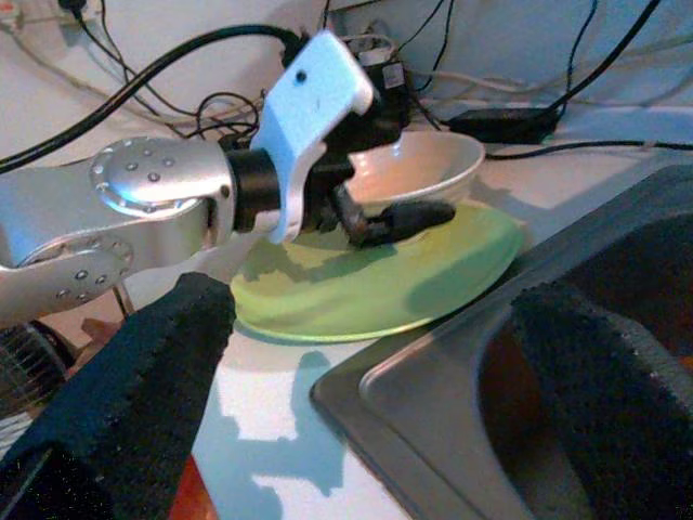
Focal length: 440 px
How far back from the lens is point (x=116, y=246)?
=> ~19.8 centimeters
Which is the closer of the two, point (x=158, y=157) or point (x=598, y=113)?
=> point (x=158, y=157)
Is point (x=547, y=233) in front of point (x=583, y=327), as seen from the camera? True or false?
=> false
Depth of point (x=537, y=254) from the viewer?
=> ~32.4 centimeters
what is distance of point (x=430, y=78) to the camera
=> ~69.5 centimeters
Estimate the real-world distance between point (x=583, y=327) and point (x=158, y=157).
=> ~19.8 centimeters
